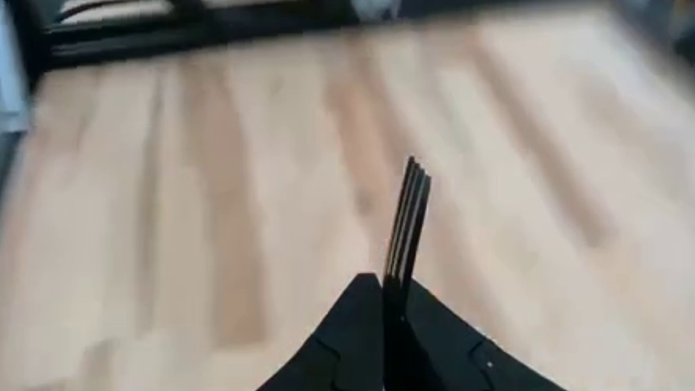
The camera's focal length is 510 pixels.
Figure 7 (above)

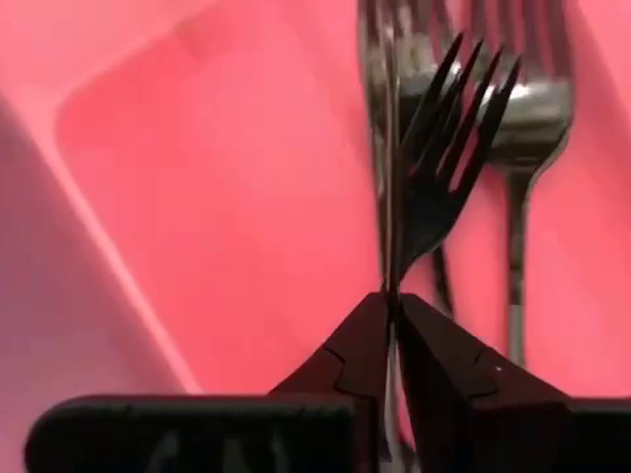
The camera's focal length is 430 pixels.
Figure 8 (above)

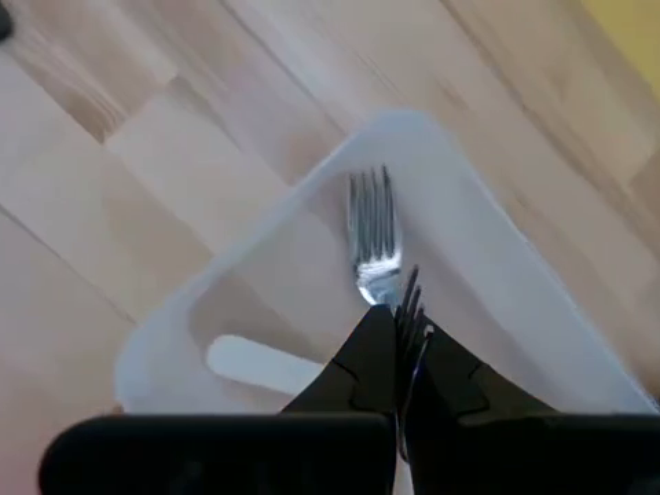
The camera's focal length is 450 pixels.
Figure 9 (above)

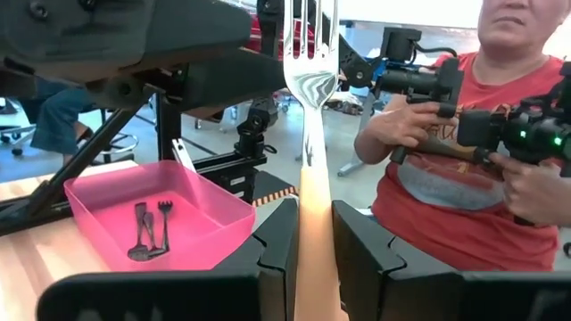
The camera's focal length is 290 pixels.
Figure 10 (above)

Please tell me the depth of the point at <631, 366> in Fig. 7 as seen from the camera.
32.2cm.
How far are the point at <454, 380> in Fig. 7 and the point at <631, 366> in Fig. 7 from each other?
31.9cm.
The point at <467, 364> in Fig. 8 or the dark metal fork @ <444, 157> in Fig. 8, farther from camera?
The dark metal fork @ <444, 157> in Fig. 8.
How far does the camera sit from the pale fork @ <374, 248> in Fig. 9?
20.0cm.
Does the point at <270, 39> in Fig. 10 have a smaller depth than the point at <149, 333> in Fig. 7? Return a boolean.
False
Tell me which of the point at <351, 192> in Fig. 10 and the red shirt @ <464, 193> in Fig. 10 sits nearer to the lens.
The red shirt @ <464, 193> in Fig. 10.
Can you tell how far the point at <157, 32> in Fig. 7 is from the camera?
57.1cm.
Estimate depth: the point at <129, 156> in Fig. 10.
252.2cm.
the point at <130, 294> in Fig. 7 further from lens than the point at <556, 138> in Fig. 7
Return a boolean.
False
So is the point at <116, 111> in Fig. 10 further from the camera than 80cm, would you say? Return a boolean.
False
